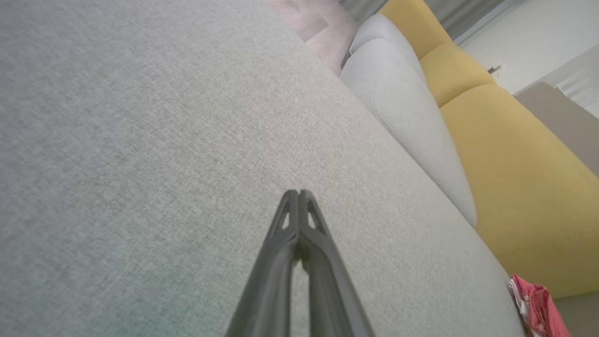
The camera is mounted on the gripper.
Which object, the point at (393,47) or the point at (530,233), has more distance to the camera?
=> Probably the point at (393,47).
I'd like to know which is nearer the camera: the point at (204,134) or the point at (389,214).
=> The point at (204,134) sits closer.
Does the point at (488,3) or the point at (501,246) sit farther from the camera?
=> The point at (488,3), it's more distant.
what is distance of the point at (355,69) to the camera
Use centimetres.
=> The depth is 103.6 centimetres.
how far the point at (488,3) from the point at (530,233)
Use centimetres.
=> Looks like 334.3 centimetres.
